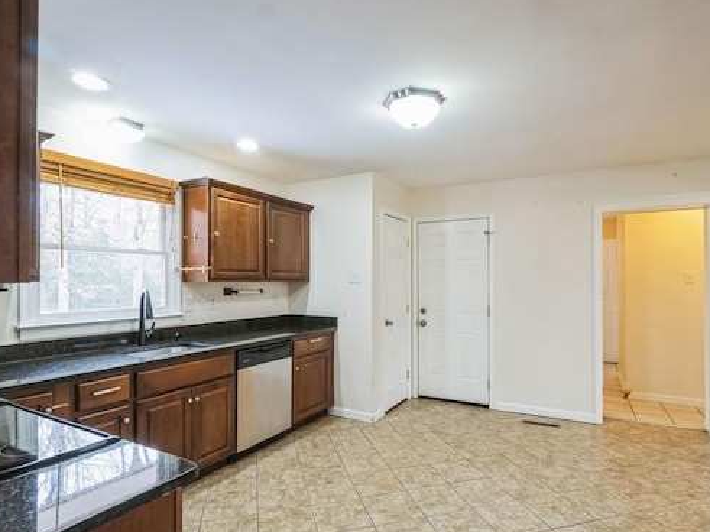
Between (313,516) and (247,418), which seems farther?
(247,418)

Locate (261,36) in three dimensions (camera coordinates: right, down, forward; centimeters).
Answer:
(-41, -102, 186)

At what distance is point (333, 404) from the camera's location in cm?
409

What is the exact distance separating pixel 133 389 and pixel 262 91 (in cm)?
187

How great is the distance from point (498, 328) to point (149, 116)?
3.62 metres

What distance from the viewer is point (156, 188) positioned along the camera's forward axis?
3.23 metres

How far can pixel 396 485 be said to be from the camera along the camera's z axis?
2657mm

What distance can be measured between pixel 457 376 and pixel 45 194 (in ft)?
12.9

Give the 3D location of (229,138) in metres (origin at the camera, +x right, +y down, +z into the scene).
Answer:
(-0.94, -0.96, 3.13)

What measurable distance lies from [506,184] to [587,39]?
2508 mm

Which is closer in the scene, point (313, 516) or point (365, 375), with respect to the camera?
point (313, 516)

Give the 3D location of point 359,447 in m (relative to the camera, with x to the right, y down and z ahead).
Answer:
(0.04, 1.50, 3.29)

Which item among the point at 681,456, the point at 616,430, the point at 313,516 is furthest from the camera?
the point at 616,430

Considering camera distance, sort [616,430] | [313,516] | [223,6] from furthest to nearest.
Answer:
[616,430], [313,516], [223,6]

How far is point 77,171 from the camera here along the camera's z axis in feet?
9.03

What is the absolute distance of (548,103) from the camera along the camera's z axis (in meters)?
2.43

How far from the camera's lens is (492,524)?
7.21 feet

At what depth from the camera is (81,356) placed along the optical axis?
2.63m

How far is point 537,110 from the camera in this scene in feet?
8.32

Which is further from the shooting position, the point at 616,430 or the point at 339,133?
the point at 616,430

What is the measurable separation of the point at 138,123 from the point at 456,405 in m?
3.91

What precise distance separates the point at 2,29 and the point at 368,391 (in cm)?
359

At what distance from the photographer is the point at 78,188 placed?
2.79 meters
